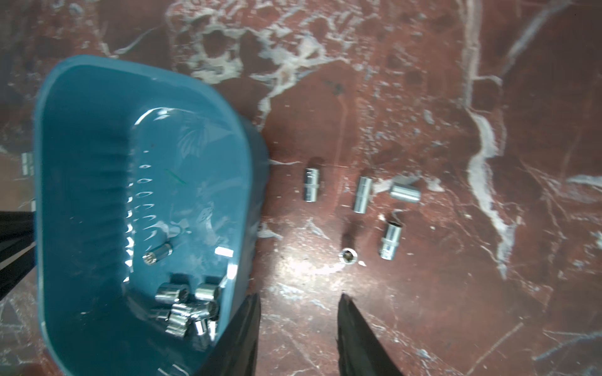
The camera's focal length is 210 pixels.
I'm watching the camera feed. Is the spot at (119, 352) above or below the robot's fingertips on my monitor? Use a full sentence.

In the image, the spot at (119, 352) is below the robot's fingertips.

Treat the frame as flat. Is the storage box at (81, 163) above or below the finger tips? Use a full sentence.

The storage box at (81, 163) appears above the finger tips in the frame.

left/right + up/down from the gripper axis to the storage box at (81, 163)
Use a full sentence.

The sideways and vertical offset from the gripper's axis to the storage box at (81, 163) is 0.180 metres left and 0.025 metres up.

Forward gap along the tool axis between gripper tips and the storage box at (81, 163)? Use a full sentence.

Moving straight along its axis, the tool tip reaches the level of the storage box at (81, 163) after 0.101 metres.

